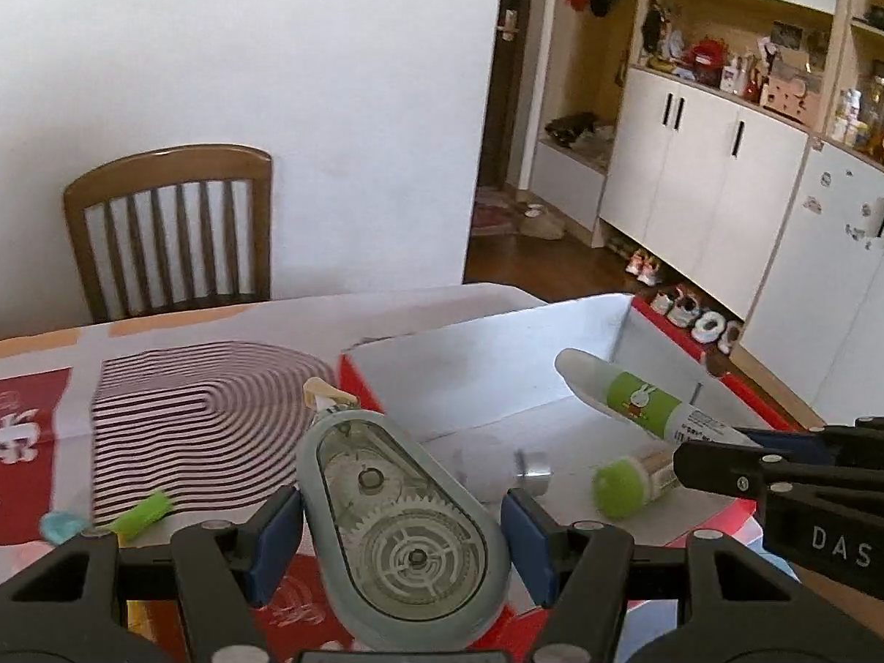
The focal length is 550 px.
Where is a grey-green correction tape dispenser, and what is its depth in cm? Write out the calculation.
Pixel: (401, 531)
Endpoints: (327, 600), (447, 473)
Apparent size = sqrt((447 - 327)^2 + (600 - 473)^2) = 175 px
Actual size ≈ 4.6 cm
Distance = focal length * actual size / apparent size = 550 * 4.6 / 175 = 14.5 cm
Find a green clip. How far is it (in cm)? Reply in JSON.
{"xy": [145, 513], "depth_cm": 34.8}
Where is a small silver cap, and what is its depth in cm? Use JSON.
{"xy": [534, 465], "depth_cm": 39.2}
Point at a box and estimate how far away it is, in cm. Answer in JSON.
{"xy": [408, 377], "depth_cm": 40.2}
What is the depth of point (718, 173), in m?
1.823
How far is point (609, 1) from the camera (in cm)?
236.9
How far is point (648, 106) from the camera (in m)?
2.073
